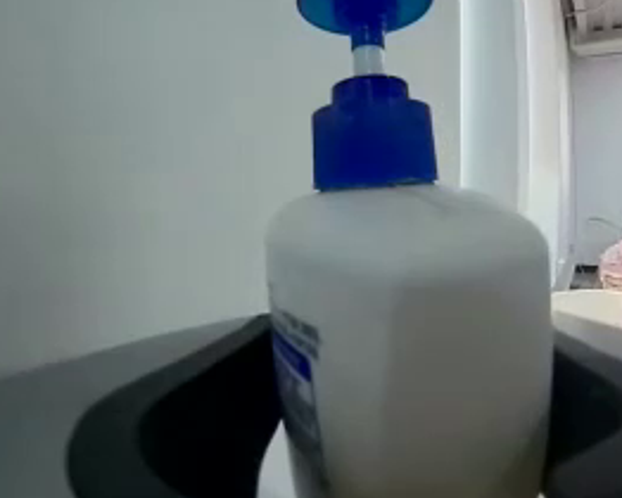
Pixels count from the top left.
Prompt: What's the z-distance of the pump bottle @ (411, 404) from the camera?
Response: 80 mm from the camera.

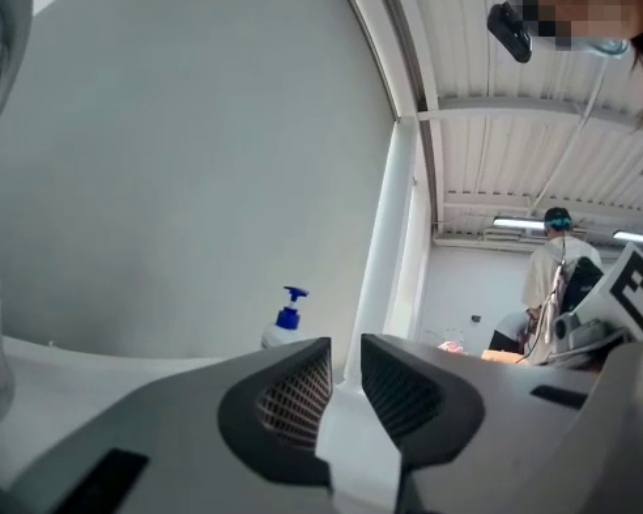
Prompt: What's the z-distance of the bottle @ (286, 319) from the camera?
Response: 259 mm from the camera.

